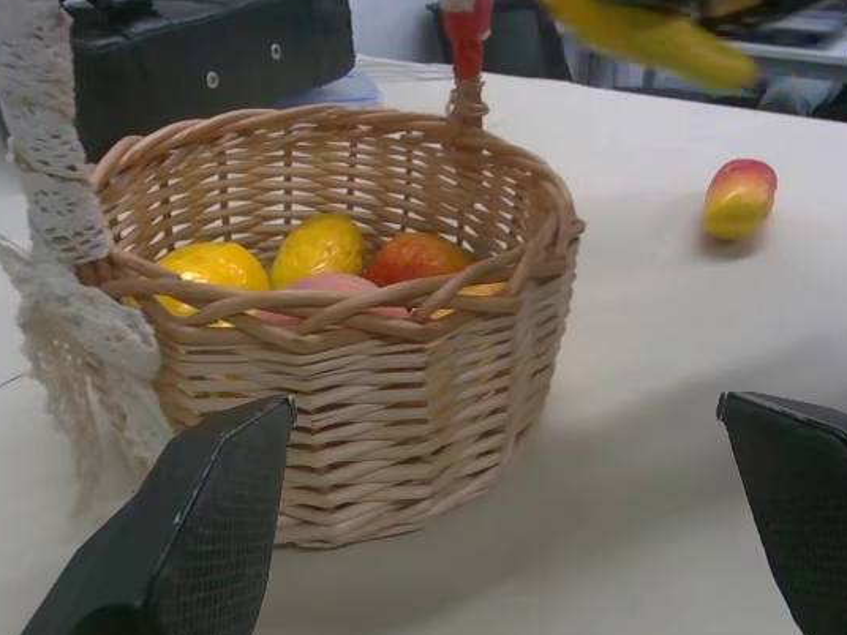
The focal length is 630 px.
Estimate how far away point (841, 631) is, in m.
0.072
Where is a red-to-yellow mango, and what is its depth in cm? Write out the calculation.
Location: (741, 198)
Edge pixels: (707, 193), (772, 209)
Apparent size = √((772 − 707)² + (209 − 193)²) = 67 px
Actual size ≈ 4.4 cm
Distance from the camera = focal length × actual size / apparent size = 630 × 4.4 / 67 = 41.4 cm
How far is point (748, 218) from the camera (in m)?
0.422
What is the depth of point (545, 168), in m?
0.255
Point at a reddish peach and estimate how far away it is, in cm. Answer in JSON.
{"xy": [421, 256], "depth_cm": 31.6}
